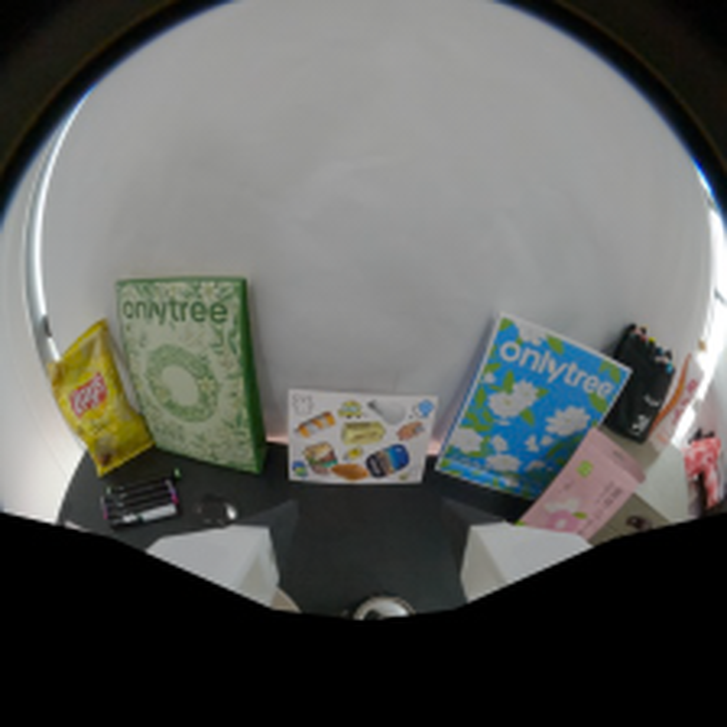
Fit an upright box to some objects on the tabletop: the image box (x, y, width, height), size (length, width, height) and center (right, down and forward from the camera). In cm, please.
white sticker sheet: [289, 389, 149, 98], [20.5, 5.7, 13.4], [-0.2, 11.6, 39.9] cm

